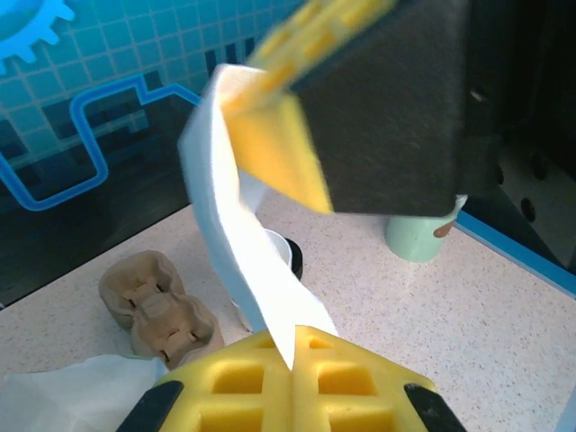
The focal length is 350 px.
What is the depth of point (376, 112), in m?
0.074
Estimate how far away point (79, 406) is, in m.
0.258
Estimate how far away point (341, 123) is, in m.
0.076
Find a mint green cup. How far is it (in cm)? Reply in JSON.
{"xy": [412, 238], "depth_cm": 62.0}
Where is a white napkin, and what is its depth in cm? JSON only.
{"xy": [273, 299], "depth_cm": 8.7}
